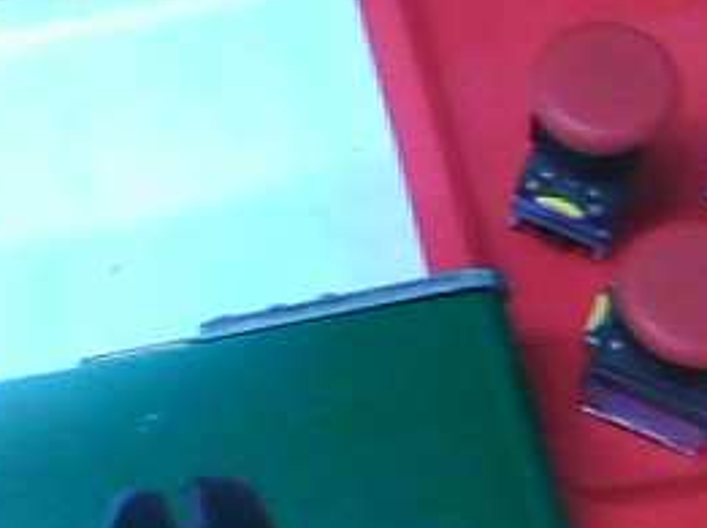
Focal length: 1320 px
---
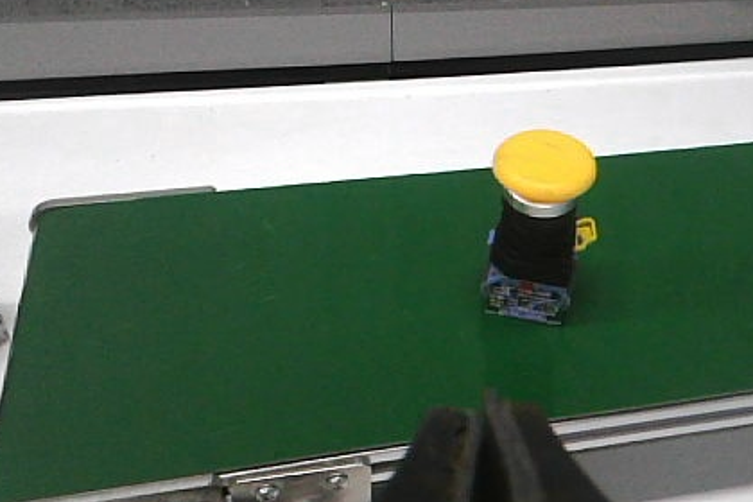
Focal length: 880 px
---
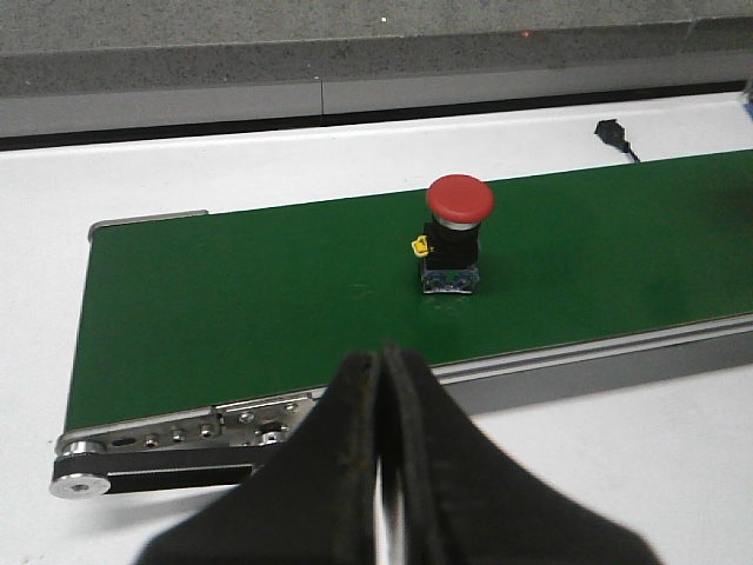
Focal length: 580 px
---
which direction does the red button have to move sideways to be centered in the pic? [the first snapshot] Left
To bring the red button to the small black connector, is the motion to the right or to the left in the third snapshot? Right
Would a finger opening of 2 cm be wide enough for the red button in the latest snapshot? No
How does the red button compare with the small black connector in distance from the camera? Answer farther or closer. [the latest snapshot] Closer
